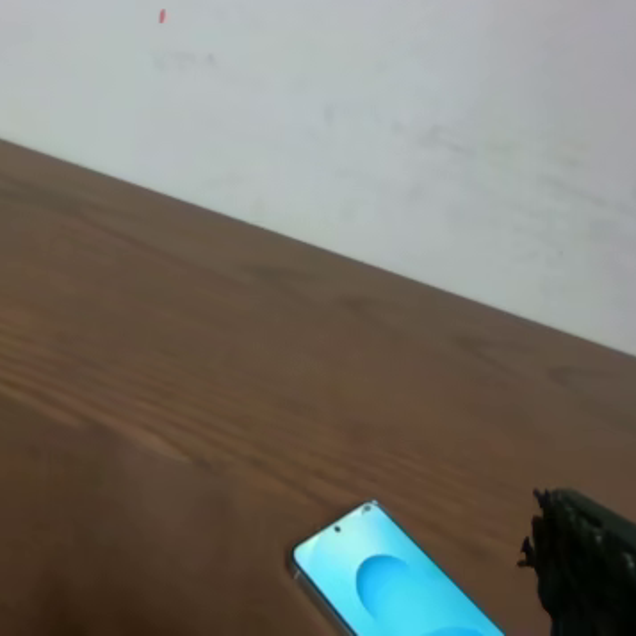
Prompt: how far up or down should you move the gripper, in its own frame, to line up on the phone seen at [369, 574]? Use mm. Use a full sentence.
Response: In the gripper's own frame, the vertical correction needed to align with the phone seen at [369, 574] is 167 millimeters down.

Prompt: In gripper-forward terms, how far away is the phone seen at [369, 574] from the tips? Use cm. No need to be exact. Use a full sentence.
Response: The forward offset of the phone seen at [369, 574] from the gripper's fingertips along the gripper's pointing direction is 13 centimeters.

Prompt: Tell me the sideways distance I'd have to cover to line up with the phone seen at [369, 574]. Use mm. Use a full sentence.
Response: The left-right offset of the phone seen at [369, 574] with respect to the end effector is 57 millimeters right.

